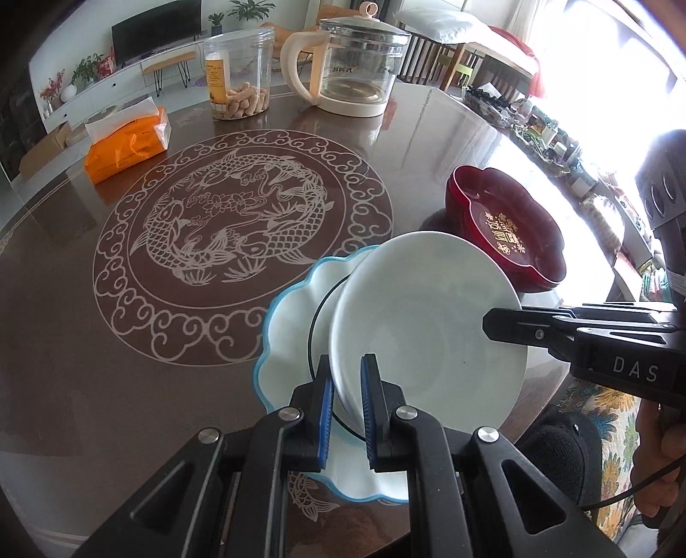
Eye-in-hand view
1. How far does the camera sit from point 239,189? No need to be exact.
Approximately 27cm.
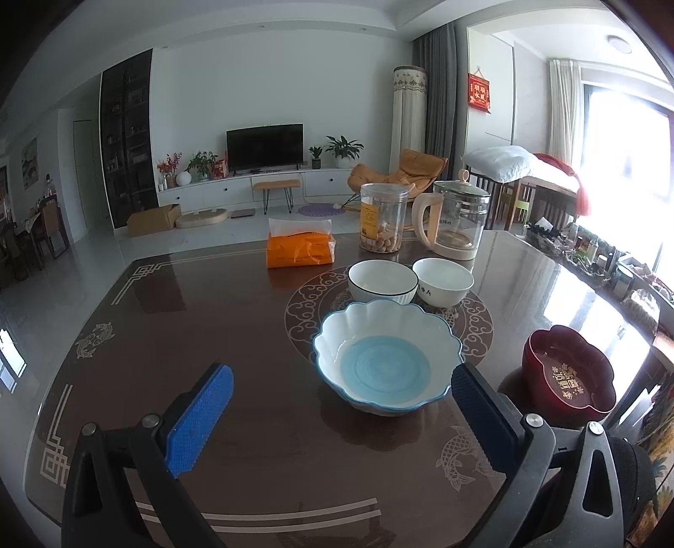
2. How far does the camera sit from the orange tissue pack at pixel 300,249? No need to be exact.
Approximately 54cm.
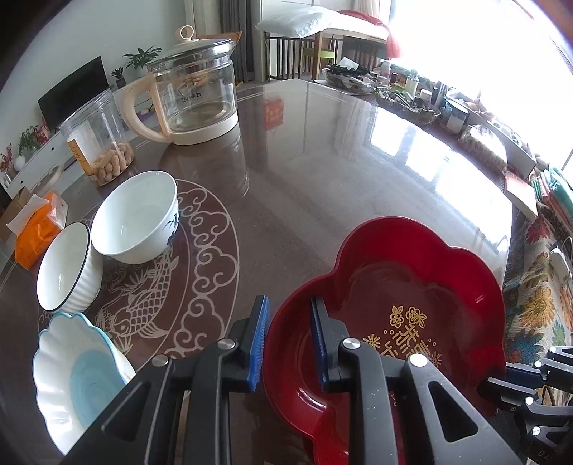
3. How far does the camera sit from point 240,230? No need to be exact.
Approximately 24cm.
